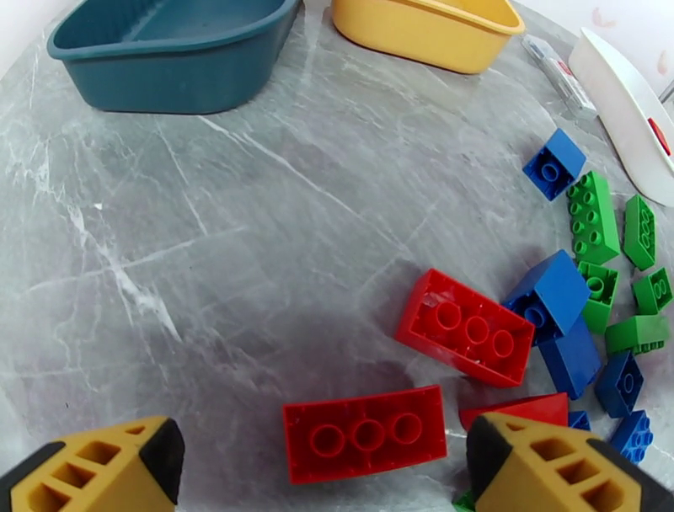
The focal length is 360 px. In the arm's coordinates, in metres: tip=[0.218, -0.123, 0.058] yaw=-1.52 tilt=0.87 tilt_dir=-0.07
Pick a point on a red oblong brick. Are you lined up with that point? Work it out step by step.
Red oblong brick: at (364, 434)
Spot straight below the gripper: (319, 427)
Error right in the image ≈ 0.018 m
Error up in the image ≈ -0.004 m
Image right, in the arm's axes = (cos(yaw), sin(yaw)) = (cos(-1.52), sin(-1.52)) = (0.051, -0.999)
Image up, in the arm's axes = (-sin(yaw), cos(yaw)) = (0.999, 0.051)
Move = error right × image right + error up × image up = 0.018 × (0.051, -0.999) + (-0.004) × (0.999, 0.051) = (-0.003, -0.018) m
Target = tip + move = (0.218, -0.123) + (-0.003, -0.018) = (0.215, -0.141) m
Distance to move = √((-0.003)² + (-0.018)²) = 0.018 m
Lined up (within 0.02 m)? 0.018 < 0.02, so yes
